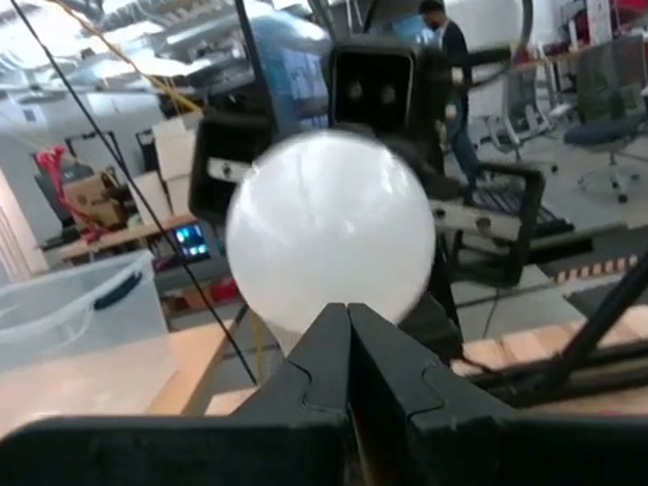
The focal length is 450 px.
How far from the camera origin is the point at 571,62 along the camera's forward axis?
13.048 feet

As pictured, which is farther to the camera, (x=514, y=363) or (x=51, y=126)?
(x=51, y=126)

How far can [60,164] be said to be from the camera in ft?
7.78

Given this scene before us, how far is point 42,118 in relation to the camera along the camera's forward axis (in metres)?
4.97

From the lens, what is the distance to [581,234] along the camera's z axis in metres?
0.92

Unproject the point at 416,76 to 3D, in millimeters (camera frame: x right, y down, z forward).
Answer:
(49, -88, 240)

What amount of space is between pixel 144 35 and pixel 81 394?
5413 mm

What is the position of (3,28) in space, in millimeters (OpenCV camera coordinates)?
(-2975, -1989, 4093)

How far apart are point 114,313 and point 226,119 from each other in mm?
604

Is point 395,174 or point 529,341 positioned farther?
point 529,341

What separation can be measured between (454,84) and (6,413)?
0.85m

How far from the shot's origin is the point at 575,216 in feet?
3.24

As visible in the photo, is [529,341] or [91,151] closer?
[529,341]

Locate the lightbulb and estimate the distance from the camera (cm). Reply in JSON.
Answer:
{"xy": [328, 227], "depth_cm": 13.4}

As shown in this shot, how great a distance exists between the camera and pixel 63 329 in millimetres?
657

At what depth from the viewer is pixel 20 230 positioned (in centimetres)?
487.7

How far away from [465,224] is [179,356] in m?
0.92

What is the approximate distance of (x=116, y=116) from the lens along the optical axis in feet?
16.66
